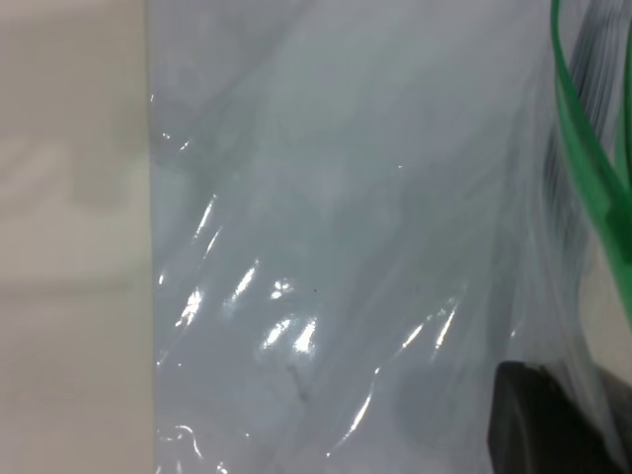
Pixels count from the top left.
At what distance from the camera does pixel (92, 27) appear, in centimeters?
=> 29 cm
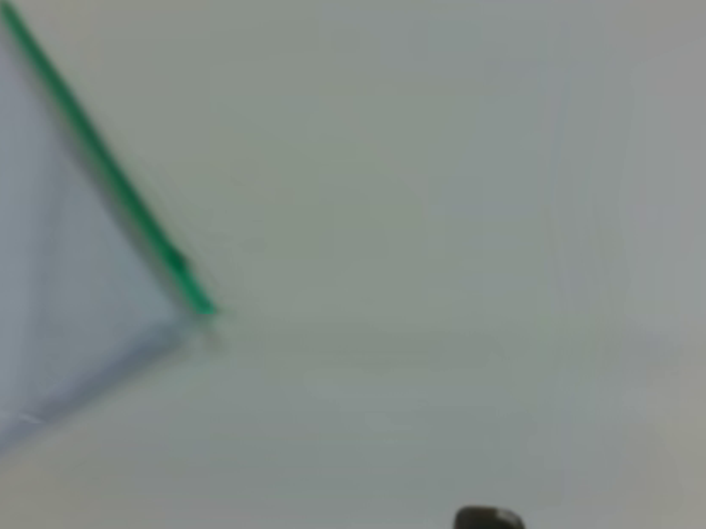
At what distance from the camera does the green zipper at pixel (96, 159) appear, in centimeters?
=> 63 cm
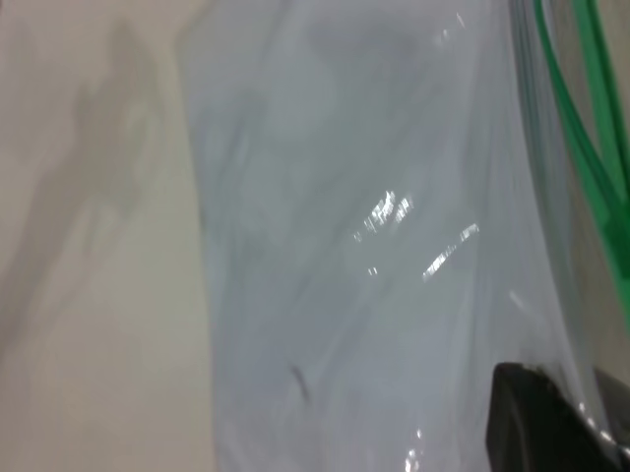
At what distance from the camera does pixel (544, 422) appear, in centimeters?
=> 10 cm
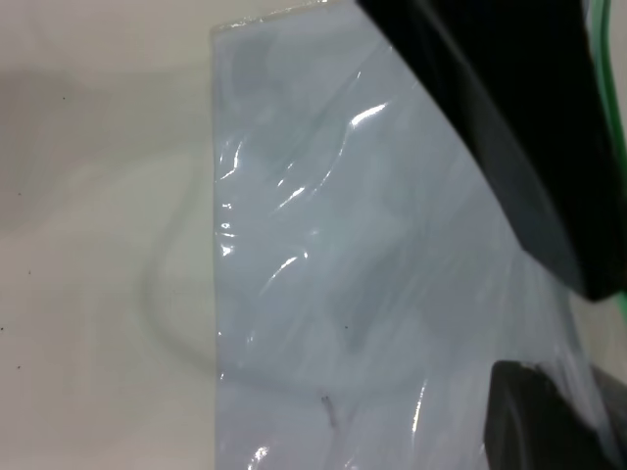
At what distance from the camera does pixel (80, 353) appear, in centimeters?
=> 30 cm
